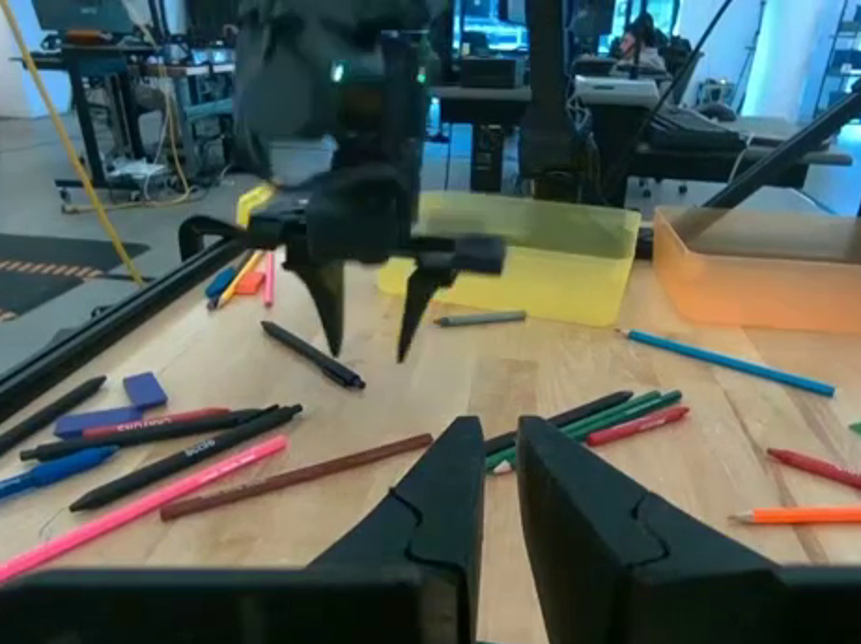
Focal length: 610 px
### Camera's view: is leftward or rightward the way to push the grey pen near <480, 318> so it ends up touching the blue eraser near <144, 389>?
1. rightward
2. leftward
2. leftward

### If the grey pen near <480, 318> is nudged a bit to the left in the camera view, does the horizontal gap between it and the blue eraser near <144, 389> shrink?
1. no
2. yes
2. yes

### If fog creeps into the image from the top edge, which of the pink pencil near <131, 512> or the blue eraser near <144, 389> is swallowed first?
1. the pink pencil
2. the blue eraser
2. the blue eraser

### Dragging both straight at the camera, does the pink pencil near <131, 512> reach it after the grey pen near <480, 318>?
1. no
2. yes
1. no

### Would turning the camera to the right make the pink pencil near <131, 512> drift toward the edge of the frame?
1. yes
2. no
1. yes

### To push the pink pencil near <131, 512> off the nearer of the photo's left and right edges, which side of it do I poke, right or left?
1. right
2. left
1. right

